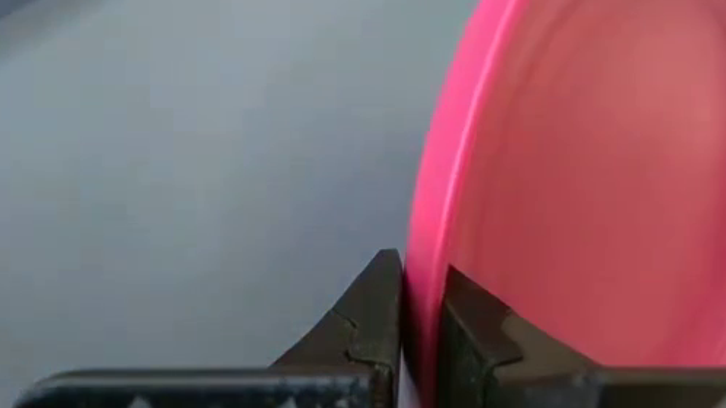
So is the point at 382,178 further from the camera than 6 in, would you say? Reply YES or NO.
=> YES
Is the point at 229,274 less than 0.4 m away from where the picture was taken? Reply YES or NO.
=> YES
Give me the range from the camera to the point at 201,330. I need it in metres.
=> The camera is 0.183 m from the point at 201,330.
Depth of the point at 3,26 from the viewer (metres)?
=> Somewhere near 0.185 m.
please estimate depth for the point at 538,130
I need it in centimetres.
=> The depth is 11.6 cm.
